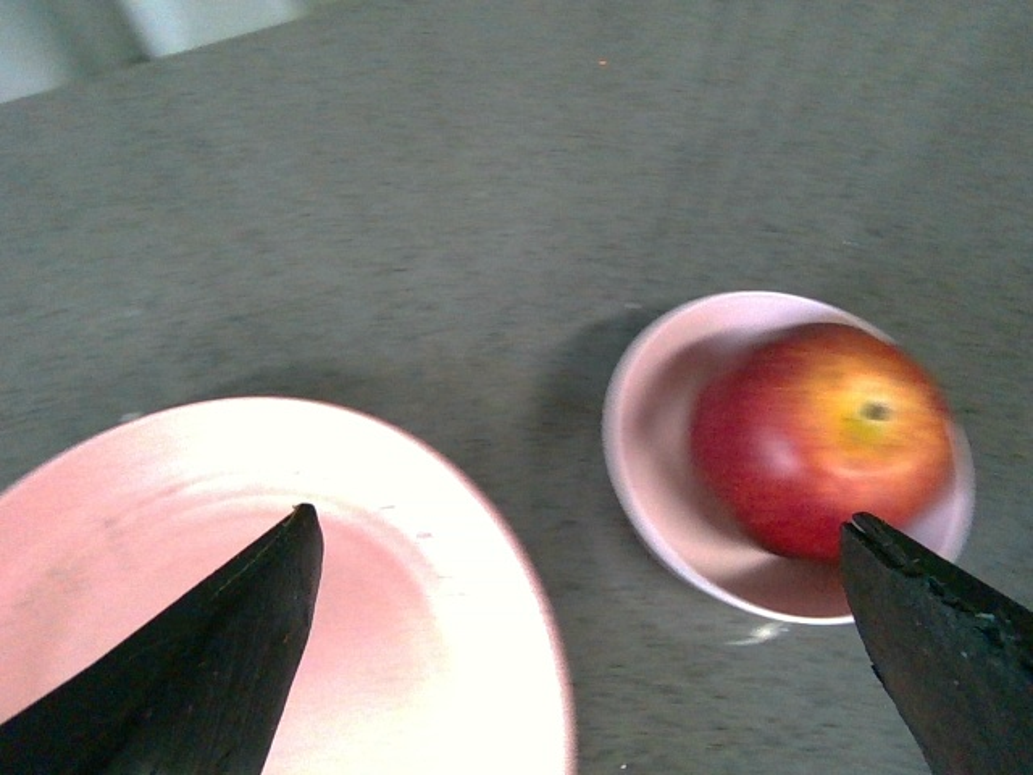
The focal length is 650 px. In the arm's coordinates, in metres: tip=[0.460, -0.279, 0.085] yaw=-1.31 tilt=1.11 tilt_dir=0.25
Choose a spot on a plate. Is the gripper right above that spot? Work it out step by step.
Plate: pixel (431, 670)
Spot straight below the gripper: (528, 678)
Gap right in the picture ≈ -0.033 m
Gap up in the picture ≈ 0.005 m
Picture right, in the arm's axes = (cos(yaw), sin(yaw)) = (cos(-1.31), sin(-1.31)) = (0.258, -0.966)
Picture up, in the arm's axes = (-sin(yaw), cos(yaw)) = (0.966, 0.258)
Move = gap right × picture right + gap up × picture up = -0.033 × (0.258, -0.966) + 0.005 × (0.966, 0.258) = (-0.004, 0.033) m
Target = tip + move = (0.460, -0.279) + (-0.004, 0.033) = (0.456, -0.246) m
Distance to move = √((-0.004)² + 0.033²) = 0.033 m
Lined up (within 0.02 m)? 0.033 ≥ 0.02, so no
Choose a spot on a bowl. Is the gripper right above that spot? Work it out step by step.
Bowl: pixel (675, 356)
Spot straight below the gripper: (528, 678)
Gap right in the picture ≈ 0.056 m
Gap up in the picture ≈ 0.114 m
Picture right, in the arm's axes = (cos(yaw), sin(yaw)) = (cos(-1.31), sin(-1.31)) = (0.258, -0.966)
Picture up, in the arm's axes = (-sin(yaw), cos(yaw)) = (0.966, 0.258)
Move = gap right × picture right + gap up × picture up = 0.056 × (0.258, -0.966) + 0.114 × (0.966, 0.258) = (0.125, -0.025) m
Target = tip + move = (0.460, -0.279) + (0.125, -0.025) = (0.585, -0.304) m
Distance to move = √(0.125² + (-0.025)²) = 0.127 m
Lined up (within 0.02 m)? 0.127 ≥ 0.02, so no
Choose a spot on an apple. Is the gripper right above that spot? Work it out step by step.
Apple: pixel (827, 427)
Spot straight below the gripper: (528, 678)
Gap right in the picture ≈ 0.089 m
Gap up in the picture ≈ 0.063 m
Picture right, in the arm's axes = (cos(yaw), sin(yaw)) = (cos(-1.31), sin(-1.31)) = (0.258, -0.966)
Picture up, in the arm's axes = (-sin(yaw), cos(yaw)) = (0.966, 0.258)
Move = gap right × picture right + gap up × picture up = 0.089 × (0.258, -0.966) + 0.063 × (0.966, 0.258) = (0.084, -0.070) m
Target = tip + move = (0.460, -0.279) + (0.084, -0.070) = (0.544, -0.349) m
Distance to move = √(0.084² + (-0.070)²) = 0.109 m
Lined up (within 0.02 m)? 0.109 ≥ 0.02, so no
